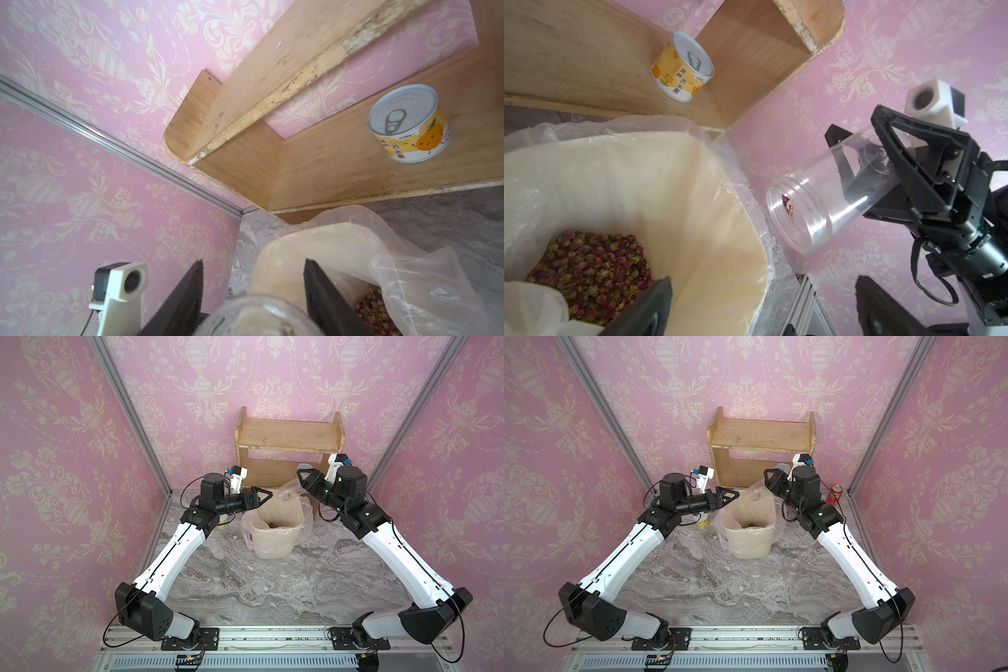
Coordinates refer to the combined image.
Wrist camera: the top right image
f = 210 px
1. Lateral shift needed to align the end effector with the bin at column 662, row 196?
14.7 centimeters left
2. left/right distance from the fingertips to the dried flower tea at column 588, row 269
24.9 centimeters left
